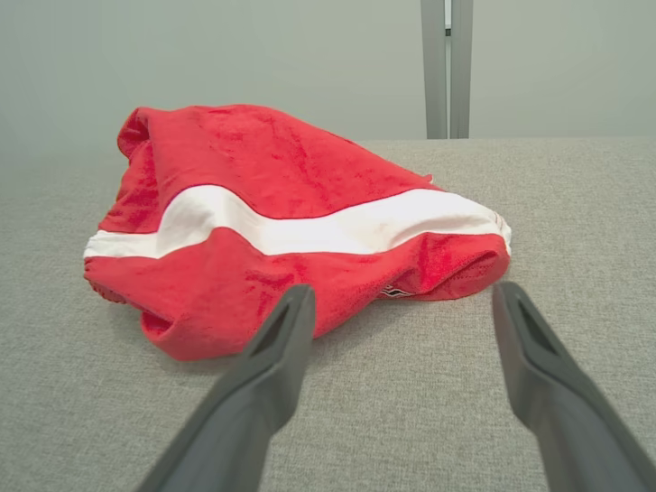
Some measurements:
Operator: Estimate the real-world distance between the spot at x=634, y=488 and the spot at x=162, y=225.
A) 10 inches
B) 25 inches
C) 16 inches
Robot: A
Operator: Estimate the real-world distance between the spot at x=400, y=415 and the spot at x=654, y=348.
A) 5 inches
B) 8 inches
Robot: A
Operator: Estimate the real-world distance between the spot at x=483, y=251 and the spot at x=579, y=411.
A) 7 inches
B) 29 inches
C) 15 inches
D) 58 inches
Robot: A
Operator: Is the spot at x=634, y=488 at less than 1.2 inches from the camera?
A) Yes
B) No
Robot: B
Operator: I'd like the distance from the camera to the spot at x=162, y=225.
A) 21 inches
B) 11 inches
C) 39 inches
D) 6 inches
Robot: B
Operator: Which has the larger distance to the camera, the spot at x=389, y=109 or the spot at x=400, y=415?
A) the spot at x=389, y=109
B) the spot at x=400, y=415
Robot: A
